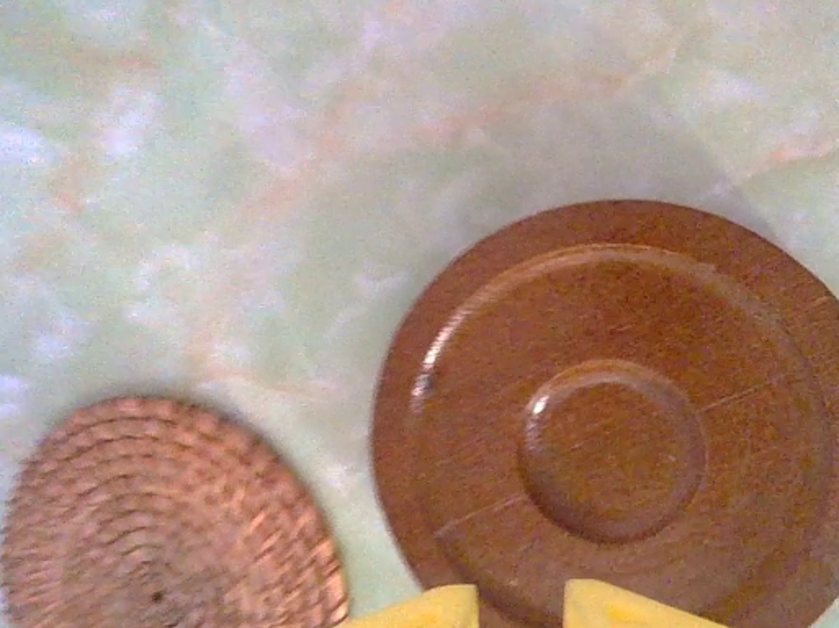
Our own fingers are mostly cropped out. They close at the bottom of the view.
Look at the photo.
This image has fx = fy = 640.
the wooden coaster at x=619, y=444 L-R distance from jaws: Right: 2 centimetres
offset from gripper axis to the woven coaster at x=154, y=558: Left: 10 centimetres, down: 5 centimetres
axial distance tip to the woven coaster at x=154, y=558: 7 centimetres
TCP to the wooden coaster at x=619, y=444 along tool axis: 5 centimetres
